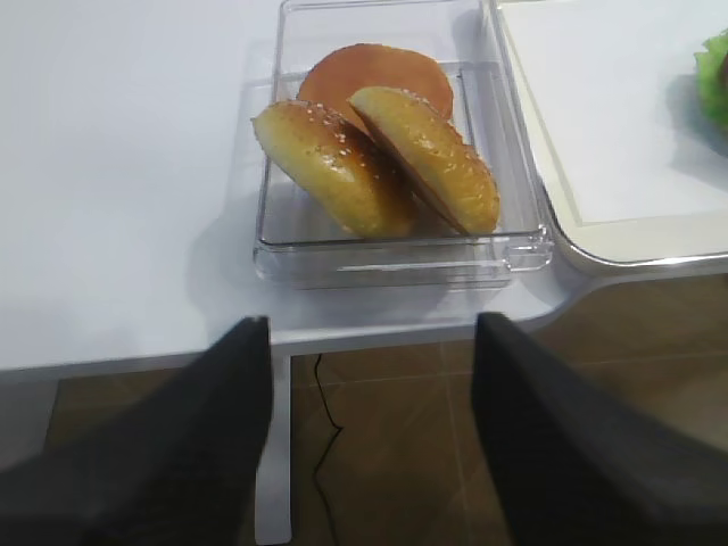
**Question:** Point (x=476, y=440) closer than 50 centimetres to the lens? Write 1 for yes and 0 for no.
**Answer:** 0

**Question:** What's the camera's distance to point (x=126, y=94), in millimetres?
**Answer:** 391 millimetres

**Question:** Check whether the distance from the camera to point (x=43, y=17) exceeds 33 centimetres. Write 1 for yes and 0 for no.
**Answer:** 1

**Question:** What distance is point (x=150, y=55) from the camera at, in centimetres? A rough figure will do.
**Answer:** 41 centimetres

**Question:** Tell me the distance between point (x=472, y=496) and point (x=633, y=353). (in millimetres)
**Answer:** 439 millimetres

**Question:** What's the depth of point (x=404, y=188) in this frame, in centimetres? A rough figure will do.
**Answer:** 27 centimetres

